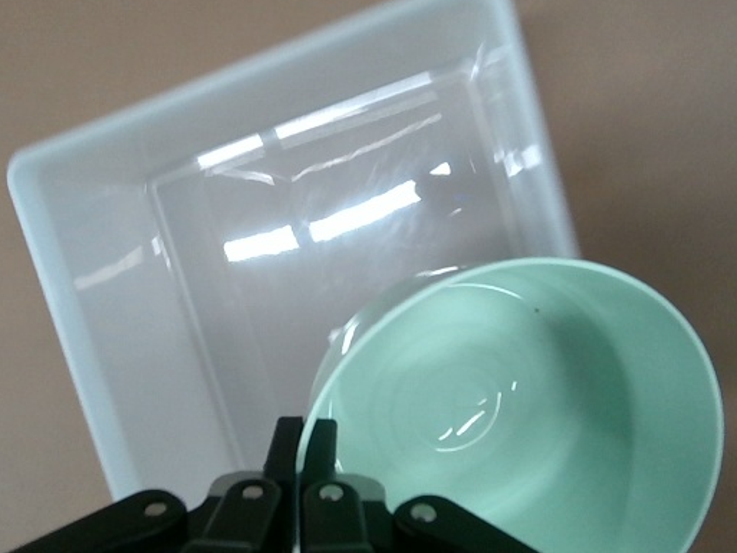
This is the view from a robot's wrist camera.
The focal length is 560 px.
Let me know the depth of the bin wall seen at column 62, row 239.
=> 0.283 m
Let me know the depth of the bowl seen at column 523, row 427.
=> 0.214 m
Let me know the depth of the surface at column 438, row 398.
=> 0.214 m
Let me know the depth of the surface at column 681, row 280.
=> 0.306 m
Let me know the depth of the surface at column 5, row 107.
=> 0.370 m
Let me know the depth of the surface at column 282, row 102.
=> 0.288 m
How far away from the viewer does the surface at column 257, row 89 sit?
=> 0.255 m
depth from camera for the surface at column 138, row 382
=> 0.311 m
